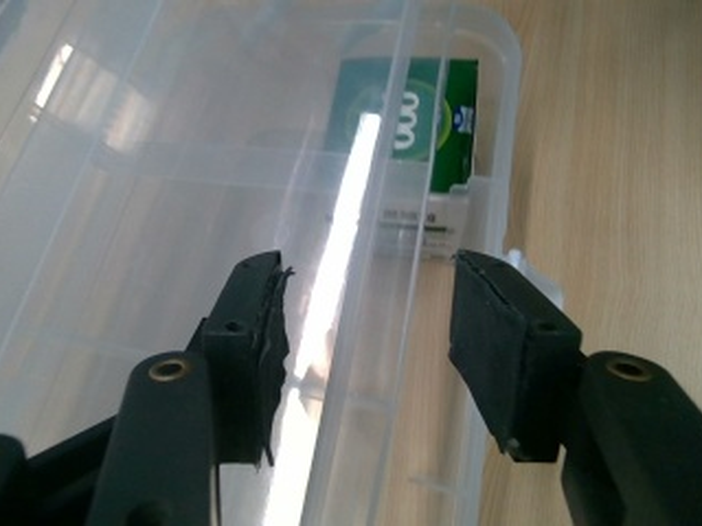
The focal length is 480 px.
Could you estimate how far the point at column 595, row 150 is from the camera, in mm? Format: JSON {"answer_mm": 312}
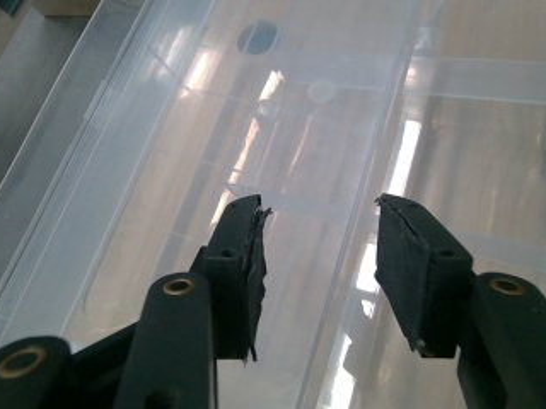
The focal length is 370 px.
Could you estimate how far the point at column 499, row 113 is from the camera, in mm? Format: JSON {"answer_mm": 300}
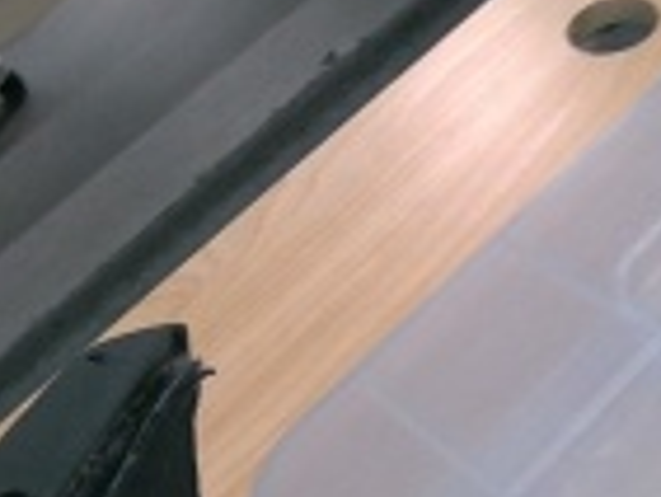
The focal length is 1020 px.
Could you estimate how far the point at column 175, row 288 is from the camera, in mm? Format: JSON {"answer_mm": 538}
